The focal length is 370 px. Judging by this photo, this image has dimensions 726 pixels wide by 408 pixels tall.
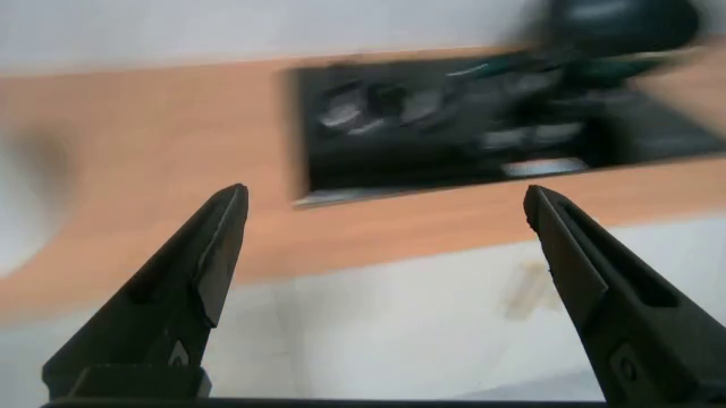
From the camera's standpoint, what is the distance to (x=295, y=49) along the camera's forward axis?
34.28 inches

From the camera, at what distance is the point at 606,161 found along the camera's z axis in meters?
0.605

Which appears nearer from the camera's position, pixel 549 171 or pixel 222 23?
pixel 549 171

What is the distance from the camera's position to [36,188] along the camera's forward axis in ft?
1.325

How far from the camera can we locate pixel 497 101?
27.78 inches

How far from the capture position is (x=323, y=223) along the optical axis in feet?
1.613

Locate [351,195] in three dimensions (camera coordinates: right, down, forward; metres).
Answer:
(-0.012, -0.014, 0.531)

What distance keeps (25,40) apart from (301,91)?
61.2 centimetres

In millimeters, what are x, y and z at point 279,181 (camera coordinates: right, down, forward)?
(-116, -34, 540)

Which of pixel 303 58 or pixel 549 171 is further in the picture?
pixel 303 58

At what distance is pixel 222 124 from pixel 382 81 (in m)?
0.317

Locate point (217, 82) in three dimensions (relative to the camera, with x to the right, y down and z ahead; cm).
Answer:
(-28.3, -24.6, 73.4)

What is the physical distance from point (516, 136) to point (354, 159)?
287 millimetres

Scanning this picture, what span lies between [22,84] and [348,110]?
0.633 meters

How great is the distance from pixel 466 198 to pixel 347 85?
0.348m

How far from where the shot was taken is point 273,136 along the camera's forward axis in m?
0.612

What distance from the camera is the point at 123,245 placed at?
0.451m

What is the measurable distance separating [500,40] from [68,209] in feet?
3.213

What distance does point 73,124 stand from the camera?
0.624 metres

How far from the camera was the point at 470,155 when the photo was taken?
0.600 m
